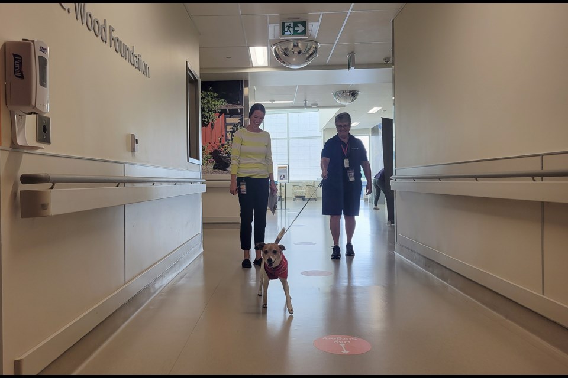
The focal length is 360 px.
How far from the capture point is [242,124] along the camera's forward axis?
6.70 metres

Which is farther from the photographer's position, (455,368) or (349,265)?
(349,265)

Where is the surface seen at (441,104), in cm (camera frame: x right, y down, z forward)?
(132, -71, 303)

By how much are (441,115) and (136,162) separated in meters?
2.43

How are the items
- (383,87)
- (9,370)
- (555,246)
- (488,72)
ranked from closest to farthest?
(9,370)
(555,246)
(488,72)
(383,87)

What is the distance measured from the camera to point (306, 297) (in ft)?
8.30

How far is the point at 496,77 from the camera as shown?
2.24m

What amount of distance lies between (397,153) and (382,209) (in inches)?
262

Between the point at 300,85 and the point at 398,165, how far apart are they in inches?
168

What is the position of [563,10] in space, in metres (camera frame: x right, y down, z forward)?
(1.31, -0.84, 1.69)

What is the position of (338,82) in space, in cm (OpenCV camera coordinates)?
(111, -219, 741)

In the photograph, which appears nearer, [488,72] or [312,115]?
[488,72]

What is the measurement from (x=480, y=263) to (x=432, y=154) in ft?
3.62

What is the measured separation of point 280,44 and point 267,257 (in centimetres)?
353

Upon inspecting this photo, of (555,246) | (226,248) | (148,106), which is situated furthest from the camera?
(226,248)

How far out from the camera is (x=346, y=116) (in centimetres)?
392

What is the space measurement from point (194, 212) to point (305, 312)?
8.07 ft

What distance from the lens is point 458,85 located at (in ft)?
8.91

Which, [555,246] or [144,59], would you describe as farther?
[144,59]

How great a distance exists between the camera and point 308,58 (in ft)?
16.1

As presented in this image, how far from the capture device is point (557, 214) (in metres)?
1.76

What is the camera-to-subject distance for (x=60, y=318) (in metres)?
1.56

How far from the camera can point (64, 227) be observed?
161cm
